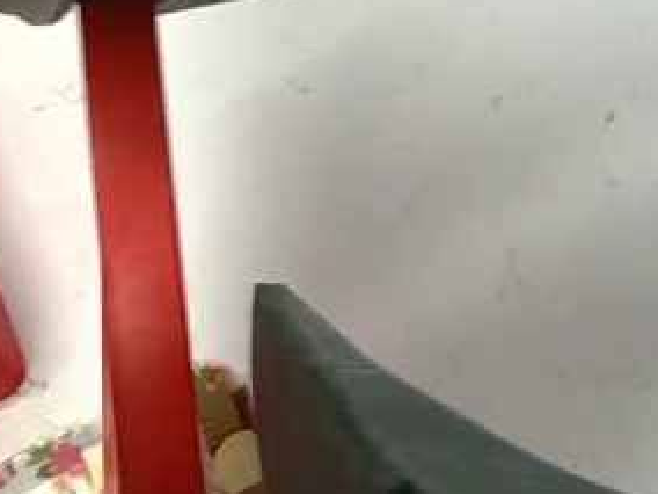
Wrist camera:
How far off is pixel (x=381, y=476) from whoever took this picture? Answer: 8.0 cm
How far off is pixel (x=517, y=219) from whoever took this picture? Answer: 42.7 cm
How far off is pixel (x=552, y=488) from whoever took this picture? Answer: 8.2 cm
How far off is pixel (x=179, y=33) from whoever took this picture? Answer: 50.5 cm
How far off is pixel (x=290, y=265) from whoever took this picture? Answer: 43.4 cm
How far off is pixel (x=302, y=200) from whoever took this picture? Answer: 44.8 cm
